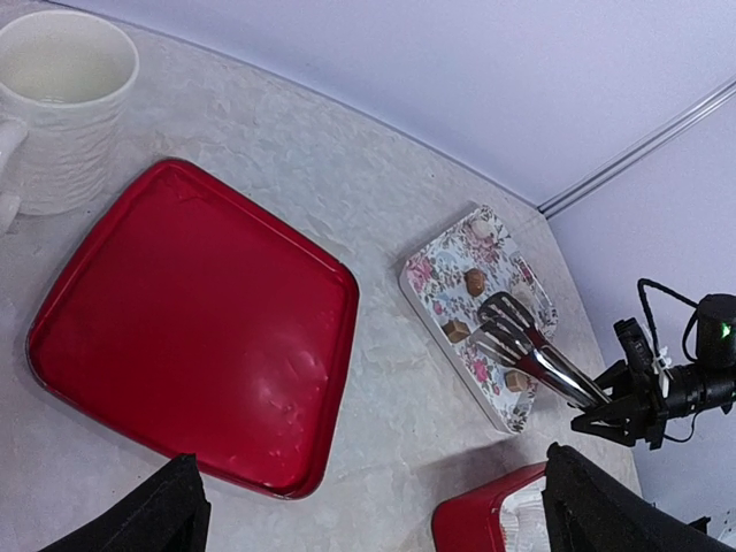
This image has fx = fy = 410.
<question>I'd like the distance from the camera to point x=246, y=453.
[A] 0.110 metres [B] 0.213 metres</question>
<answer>B</answer>
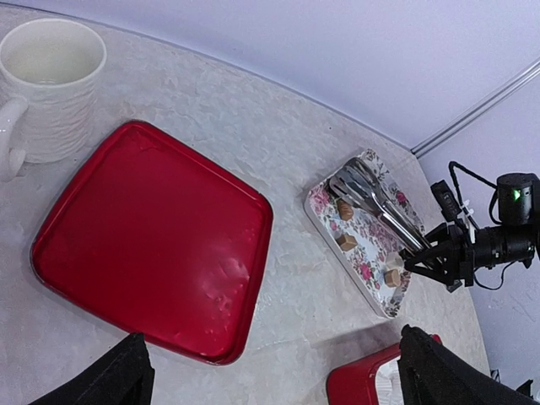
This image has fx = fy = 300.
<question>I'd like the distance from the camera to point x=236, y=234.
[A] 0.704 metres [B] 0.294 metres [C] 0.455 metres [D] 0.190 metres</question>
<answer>B</answer>
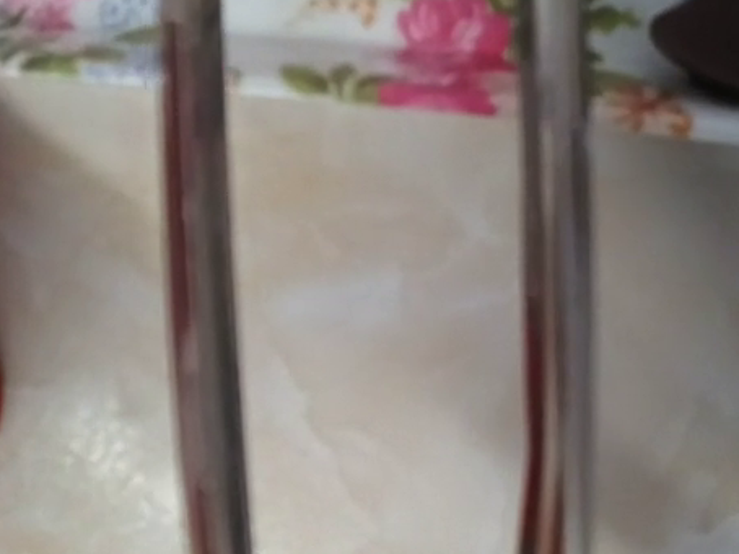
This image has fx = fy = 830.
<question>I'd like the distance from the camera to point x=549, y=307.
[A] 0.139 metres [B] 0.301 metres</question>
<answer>A</answer>
